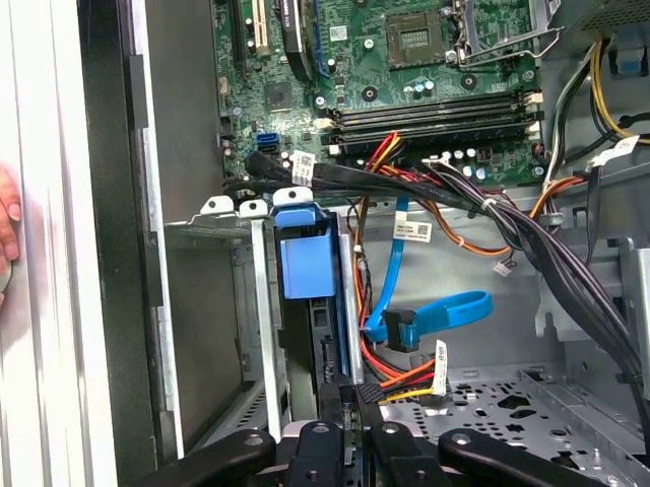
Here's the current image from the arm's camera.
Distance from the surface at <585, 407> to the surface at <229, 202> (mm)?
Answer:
That's roughly 249 millimeters.
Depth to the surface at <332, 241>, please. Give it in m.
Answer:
It's about 0.179 meters away.
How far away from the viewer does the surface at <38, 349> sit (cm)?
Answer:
Depth: 36.0 centimeters.
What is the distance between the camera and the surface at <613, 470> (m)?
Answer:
0.181 meters.
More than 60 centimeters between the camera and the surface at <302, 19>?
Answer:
no
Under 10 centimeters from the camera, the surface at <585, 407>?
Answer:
no
